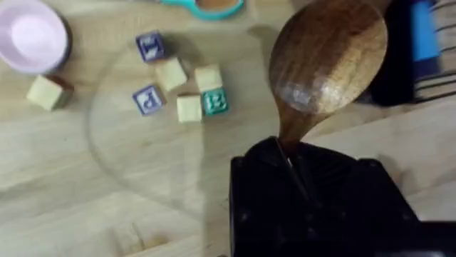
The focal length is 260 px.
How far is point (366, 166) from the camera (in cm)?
15.8
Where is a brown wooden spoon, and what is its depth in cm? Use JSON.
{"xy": [330, 49], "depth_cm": 16.8}
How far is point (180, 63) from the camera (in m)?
0.320
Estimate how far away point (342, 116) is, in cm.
39.0
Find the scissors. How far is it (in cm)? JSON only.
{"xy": [206, 14], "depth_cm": 33.0}
